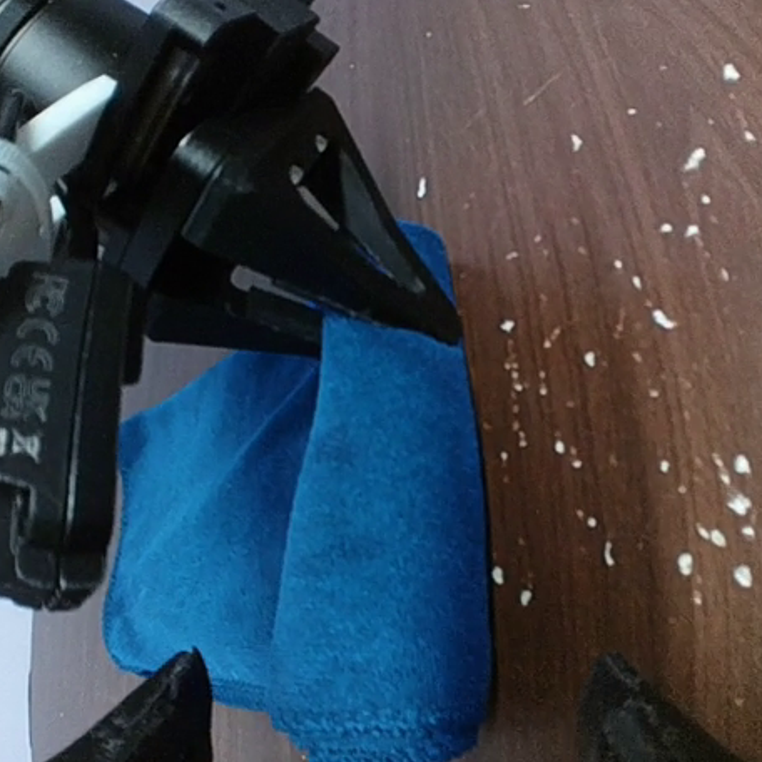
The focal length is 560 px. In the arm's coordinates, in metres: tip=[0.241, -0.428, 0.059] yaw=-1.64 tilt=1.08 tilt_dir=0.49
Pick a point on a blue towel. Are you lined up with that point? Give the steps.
Blue towel: pixel (303, 540)
Going straight down, the gripper lands at: (432, 686)
Error right in the picture ≈ -0.027 m
Error up in the picture ≈ 0.031 m
Picture right, in the arm's axes = (cos(yaw), sin(yaw)) = (cos(-1.64), sin(-1.64)) = (-0.069, -0.998)
Picture up, in the arm's axes = (-sin(yaw), cos(yaw)) = (0.998, -0.069)
Move = error right · picture right + error up · picture up = -0.027 · (-0.069, -0.998) + 0.031 · (0.998, -0.069) = (0.033, 0.025) m
Target = tip + move = (0.241, -0.428) + (0.033, 0.025) = (0.274, -0.403) m
Distance to move = √(0.033² + 0.025²) = 0.041 m
Lined up (within 0.02 m)? 0.041 ≥ 0.02, so no
